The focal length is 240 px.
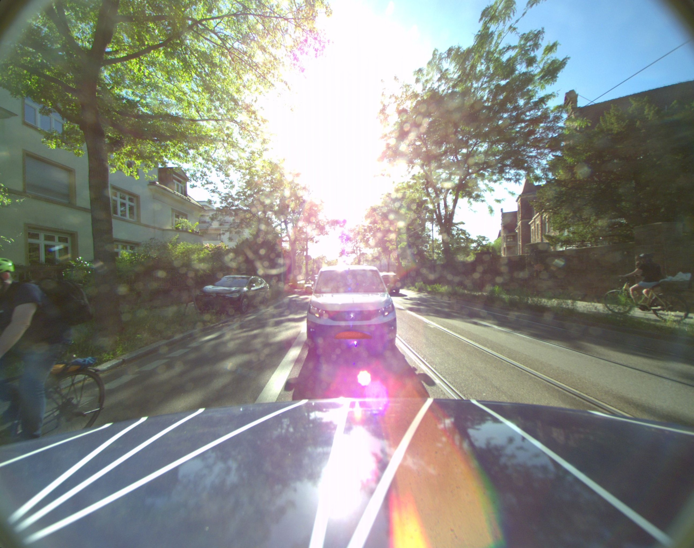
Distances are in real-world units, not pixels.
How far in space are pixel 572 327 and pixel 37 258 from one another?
24.1 metres

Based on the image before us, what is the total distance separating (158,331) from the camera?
627cm

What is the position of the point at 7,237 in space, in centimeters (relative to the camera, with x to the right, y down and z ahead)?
(-1377, -158, 985)

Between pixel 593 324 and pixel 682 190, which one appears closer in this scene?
pixel 593 324

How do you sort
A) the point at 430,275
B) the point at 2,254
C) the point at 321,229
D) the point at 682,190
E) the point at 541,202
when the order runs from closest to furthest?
the point at 2,254
the point at 682,190
the point at 541,202
the point at 430,275
the point at 321,229

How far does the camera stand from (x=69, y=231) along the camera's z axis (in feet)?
39.8

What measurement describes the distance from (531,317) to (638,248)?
13.9 ft

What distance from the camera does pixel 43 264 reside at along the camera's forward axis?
11094 millimetres

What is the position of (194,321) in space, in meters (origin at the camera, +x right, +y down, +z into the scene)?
(-4.88, 1.43, 7.73)

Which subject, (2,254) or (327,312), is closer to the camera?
(327,312)

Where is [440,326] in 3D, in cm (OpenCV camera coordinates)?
(287, 155, 764)

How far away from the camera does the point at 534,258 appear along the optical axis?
1268cm

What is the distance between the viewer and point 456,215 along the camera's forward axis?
48.3ft

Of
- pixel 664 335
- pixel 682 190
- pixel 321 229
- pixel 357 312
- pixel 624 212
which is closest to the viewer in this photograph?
pixel 357 312

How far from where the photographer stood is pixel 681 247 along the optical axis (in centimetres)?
731

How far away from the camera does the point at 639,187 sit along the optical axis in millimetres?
10942

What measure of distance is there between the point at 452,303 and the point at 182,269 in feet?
50.1

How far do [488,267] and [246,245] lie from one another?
24115 millimetres

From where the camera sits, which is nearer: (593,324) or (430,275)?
(593,324)

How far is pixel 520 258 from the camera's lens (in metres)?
13.7

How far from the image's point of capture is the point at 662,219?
38.7 feet

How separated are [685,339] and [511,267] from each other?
9922mm

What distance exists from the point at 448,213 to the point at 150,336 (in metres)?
14.6
